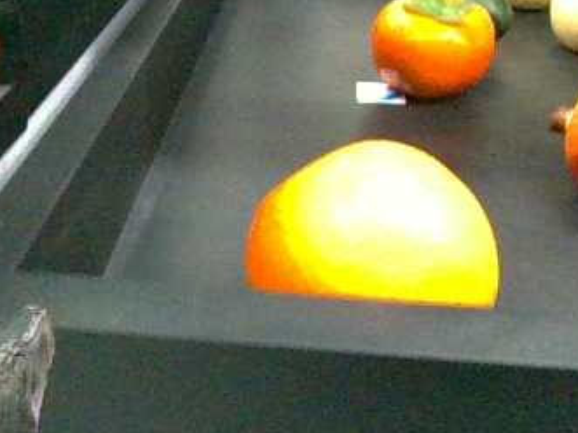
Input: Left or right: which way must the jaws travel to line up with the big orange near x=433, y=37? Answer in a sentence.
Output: The side of the gripper that the big orange near x=433, y=37 is on is the right.
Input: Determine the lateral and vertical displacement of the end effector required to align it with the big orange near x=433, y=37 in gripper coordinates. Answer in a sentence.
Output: Aligning the claw with the big orange near x=433, y=37 in the tool frame takes 10.5 cm to the right and 7.8 cm down.
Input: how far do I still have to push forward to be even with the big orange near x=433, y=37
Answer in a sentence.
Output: The forward distance from the fingertips along the tool axis to the big orange near x=433, y=37 is 38.5 cm.
